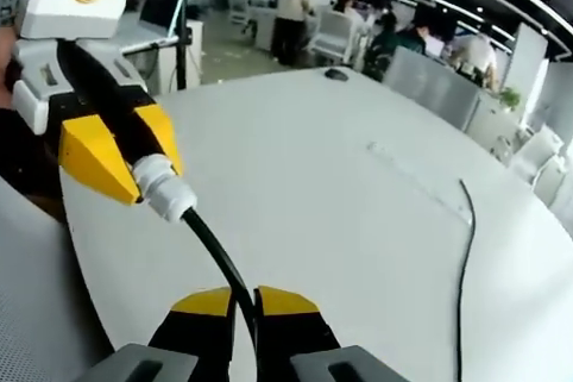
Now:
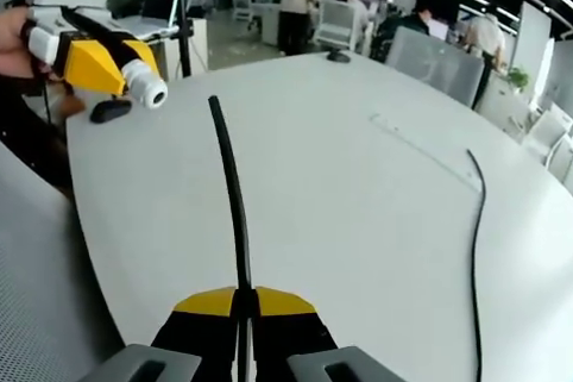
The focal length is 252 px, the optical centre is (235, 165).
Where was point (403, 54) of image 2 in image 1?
[400, 73]
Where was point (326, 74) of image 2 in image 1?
[322, 93]
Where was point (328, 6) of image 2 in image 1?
[326, 16]
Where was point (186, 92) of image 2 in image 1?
[180, 106]
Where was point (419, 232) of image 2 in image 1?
[407, 270]
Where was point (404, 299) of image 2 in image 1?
[389, 335]
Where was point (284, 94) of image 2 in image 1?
[281, 115]
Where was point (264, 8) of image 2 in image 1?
[260, 13]
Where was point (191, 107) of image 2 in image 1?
[186, 123]
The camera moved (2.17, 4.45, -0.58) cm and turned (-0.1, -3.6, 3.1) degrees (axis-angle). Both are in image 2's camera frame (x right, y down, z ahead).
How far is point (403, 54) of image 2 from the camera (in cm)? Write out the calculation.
In image 1: (400, 73)
Lens distortion: too large to triangulate
Estimated depth: about 85.7 cm
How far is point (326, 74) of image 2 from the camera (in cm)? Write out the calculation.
In image 1: (322, 93)
Lens distortion: too large to triangulate
Estimated depth: about 73.6 cm
